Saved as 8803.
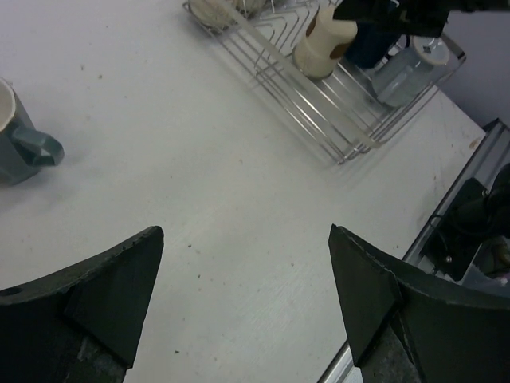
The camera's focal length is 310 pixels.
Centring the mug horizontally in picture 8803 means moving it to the left.
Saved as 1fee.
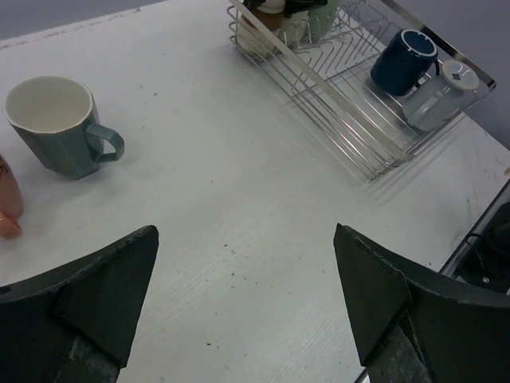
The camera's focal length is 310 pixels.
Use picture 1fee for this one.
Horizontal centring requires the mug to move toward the right.
